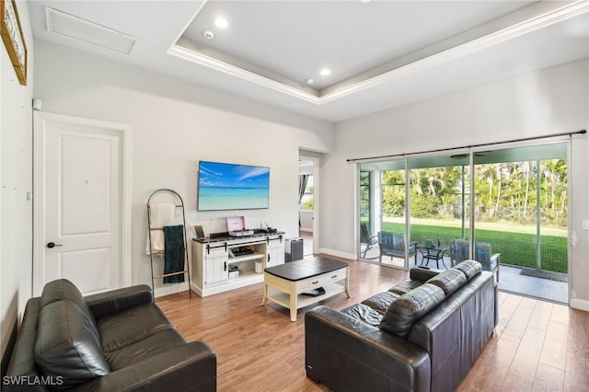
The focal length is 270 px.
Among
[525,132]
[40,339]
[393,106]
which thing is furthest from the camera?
[393,106]

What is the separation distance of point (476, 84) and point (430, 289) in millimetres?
3812

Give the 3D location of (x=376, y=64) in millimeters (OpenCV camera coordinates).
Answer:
(1282, -2040, 4152)

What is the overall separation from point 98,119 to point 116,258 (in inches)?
70.1

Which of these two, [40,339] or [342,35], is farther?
[342,35]

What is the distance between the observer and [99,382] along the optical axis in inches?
47.4

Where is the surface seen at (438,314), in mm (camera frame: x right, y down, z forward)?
(933, 766, 1729)

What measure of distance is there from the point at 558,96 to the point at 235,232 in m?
4.95

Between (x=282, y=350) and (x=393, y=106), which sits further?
(x=393, y=106)

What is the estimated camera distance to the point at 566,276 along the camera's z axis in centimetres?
367

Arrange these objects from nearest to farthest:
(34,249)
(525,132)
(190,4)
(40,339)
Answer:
(40,339) → (190,4) → (34,249) → (525,132)

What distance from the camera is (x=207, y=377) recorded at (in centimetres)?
144

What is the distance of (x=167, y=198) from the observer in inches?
153

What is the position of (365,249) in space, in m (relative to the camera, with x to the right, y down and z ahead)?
(1.59, 1.20, 5.93)

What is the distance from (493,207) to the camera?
4.23 m

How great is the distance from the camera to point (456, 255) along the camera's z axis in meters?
4.59

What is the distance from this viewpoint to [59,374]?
1139mm

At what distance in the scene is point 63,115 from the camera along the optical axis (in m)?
3.08

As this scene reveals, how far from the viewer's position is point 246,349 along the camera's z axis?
2.53 meters

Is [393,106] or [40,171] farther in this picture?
[393,106]

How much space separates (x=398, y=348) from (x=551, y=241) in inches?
148

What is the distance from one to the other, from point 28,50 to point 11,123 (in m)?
1.44

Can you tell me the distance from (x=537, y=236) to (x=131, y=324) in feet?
17.0
